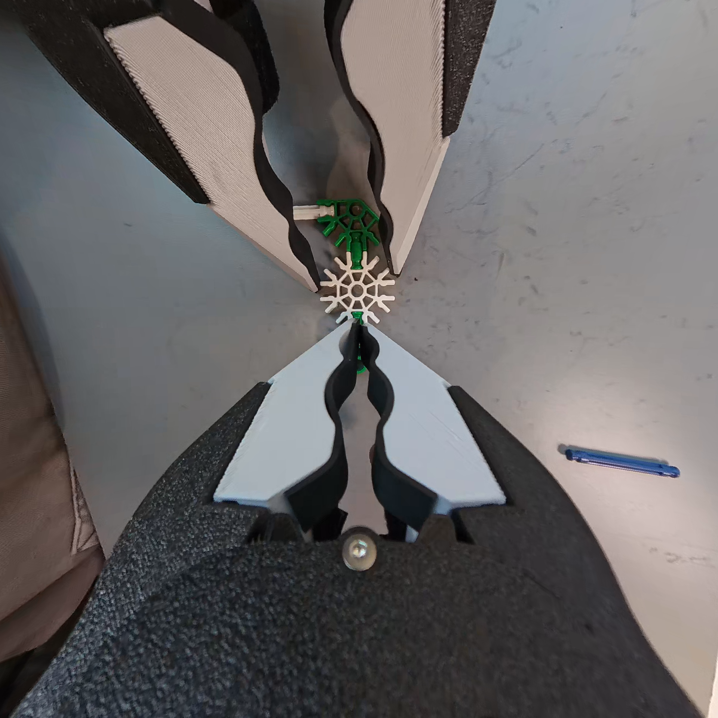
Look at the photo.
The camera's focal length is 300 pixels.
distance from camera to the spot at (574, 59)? 129 millimetres
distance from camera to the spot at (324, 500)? 72 millimetres
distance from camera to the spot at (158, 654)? 41 millimetres
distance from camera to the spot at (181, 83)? 71 millimetres
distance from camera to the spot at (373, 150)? 98 millimetres
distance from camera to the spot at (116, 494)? 191 millimetres
